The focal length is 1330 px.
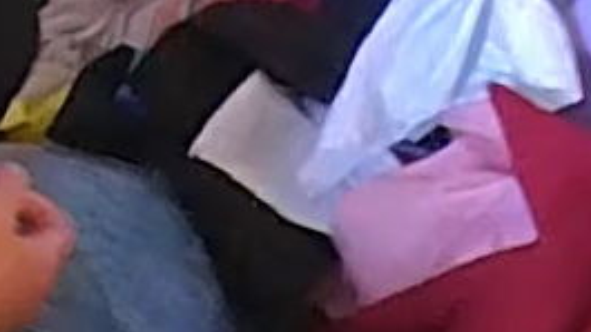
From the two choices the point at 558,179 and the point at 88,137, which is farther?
the point at 88,137

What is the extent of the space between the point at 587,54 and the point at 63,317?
1.492ft

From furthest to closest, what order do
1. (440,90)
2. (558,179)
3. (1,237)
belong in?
(440,90) > (558,179) > (1,237)

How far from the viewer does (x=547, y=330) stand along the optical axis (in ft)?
2.932

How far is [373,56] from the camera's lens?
1.044 meters

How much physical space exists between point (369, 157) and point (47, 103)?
299 mm

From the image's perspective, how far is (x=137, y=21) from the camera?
1.259 m

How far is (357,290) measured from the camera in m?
0.951

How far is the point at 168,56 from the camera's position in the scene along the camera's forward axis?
1.053 m

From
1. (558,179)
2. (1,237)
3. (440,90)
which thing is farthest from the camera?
(440,90)

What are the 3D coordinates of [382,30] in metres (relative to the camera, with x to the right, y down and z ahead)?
(0.069, -0.108, 1.051)

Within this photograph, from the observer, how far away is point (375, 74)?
1.047 metres

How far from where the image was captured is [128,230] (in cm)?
93.9

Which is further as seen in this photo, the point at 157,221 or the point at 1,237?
the point at 157,221

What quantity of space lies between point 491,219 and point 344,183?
0.137m

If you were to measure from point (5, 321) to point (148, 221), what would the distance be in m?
0.295

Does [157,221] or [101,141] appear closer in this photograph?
[157,221]

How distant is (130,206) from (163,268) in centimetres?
5.2

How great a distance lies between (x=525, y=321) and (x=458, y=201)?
0.313 ft

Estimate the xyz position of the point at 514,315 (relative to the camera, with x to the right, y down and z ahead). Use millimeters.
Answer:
(150, 103, 914)

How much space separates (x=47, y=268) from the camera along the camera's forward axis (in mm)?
674

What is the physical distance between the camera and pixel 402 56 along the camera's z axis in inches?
41.30

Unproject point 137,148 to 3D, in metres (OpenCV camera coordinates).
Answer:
(-0.125, -0.015, 1.076)
